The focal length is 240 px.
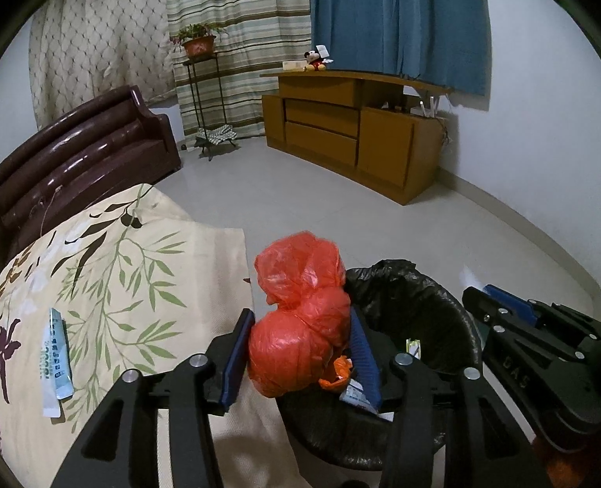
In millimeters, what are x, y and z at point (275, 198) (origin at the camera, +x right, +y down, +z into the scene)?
(-145, -264, 1366)

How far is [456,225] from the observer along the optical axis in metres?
1.115

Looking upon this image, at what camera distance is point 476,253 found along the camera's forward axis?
95.6 cm

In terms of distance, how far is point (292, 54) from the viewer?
1685 mm

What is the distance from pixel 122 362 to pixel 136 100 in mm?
2543

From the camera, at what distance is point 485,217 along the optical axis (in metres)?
1.173

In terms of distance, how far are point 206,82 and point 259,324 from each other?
7.731ft

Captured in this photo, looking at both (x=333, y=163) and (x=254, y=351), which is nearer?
(x=254, y=351)

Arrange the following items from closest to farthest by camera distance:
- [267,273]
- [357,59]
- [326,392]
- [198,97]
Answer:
[267,273], [326,392], [357,59], [198,97]

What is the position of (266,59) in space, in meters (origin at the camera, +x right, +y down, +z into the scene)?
(-0.306, -1.695, 1.705)

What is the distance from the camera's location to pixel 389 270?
29.8 centimetres

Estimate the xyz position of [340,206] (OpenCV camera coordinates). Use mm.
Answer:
(211, -199, 1263)

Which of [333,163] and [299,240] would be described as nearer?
[299,240]

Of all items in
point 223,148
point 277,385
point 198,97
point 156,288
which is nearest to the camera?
point 277,385

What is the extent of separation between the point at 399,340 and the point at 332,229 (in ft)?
2.819

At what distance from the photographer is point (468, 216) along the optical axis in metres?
1.179

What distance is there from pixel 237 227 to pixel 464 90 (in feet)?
5.151

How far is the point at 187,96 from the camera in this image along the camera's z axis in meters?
1.858

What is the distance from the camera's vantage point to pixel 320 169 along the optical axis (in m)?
1.611

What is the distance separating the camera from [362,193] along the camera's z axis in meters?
1.363

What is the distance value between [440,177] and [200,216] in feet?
5.254

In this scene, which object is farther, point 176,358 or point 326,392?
point 326,392

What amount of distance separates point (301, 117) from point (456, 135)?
1058mm
